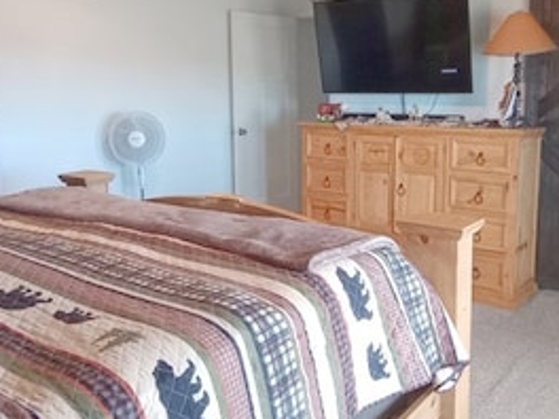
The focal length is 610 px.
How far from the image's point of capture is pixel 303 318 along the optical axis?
1.32 m

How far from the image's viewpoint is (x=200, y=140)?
491cm

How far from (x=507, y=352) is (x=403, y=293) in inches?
60.3

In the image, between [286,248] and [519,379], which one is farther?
[519,379]

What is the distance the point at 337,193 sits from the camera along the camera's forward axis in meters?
4.07

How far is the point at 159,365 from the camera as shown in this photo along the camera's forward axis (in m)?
1.06

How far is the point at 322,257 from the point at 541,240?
8.84 ft

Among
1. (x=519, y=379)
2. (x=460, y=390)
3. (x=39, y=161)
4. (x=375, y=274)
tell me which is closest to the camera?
(x=375, y=274)

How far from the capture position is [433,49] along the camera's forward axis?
12.2ft

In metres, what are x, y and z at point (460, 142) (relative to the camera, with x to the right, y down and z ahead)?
(1.05, -0.39, 3.45)

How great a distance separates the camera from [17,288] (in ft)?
4.66

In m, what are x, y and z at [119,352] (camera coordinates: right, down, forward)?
(-0.27, 0.24, 1.08)

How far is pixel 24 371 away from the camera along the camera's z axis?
104cm

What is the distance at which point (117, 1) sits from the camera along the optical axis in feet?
13.8

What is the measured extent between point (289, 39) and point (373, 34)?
1646mm

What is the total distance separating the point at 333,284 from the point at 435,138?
7.62 feet

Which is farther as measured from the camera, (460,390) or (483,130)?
(483,130)

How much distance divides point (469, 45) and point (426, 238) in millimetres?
2236

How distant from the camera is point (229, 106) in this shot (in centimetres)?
509

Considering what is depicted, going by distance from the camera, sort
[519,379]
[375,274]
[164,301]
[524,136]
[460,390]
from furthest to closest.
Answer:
[524,136], [519,379], [460,390], [375,274], [164,301]

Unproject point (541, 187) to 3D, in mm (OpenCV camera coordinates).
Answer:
(1607, -141, 3666)

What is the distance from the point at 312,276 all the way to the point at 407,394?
0.48 m

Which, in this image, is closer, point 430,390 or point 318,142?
point 430,390
